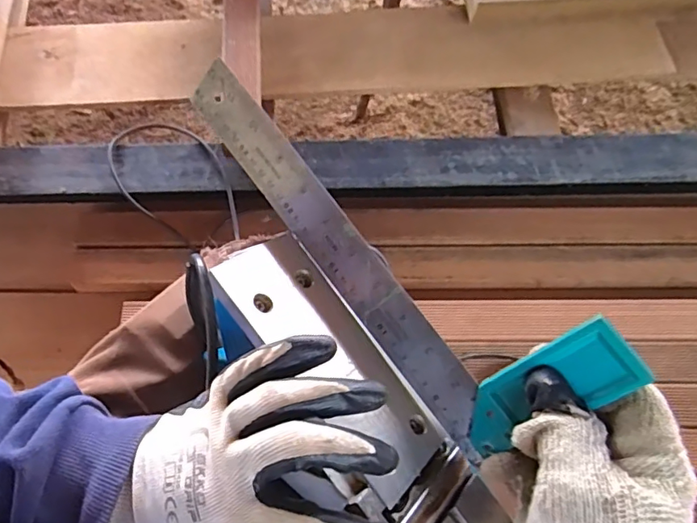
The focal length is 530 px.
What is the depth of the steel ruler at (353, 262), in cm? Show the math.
Endpoints: (195, 90), (479, 457)
Physical size: about 29.3 cm
Size in the image = sqrt((479 - 195)^2 + (457 - 90)^2) = 464 px
Depth = focal length * physical size / size in the image = 530 * 29.3 / 464 = 33.5 cm
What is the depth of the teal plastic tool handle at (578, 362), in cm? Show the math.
Endpoints: (469, 439), (639, 354)
Physical size: about 10.4 cm
Size in the image = sqrt((639 - 469)^2 + (439 - 354)^2) = 190 px
Depth = focal length * physical size / size in the image = 530 * 10.4 / 190 = 29.0 cm
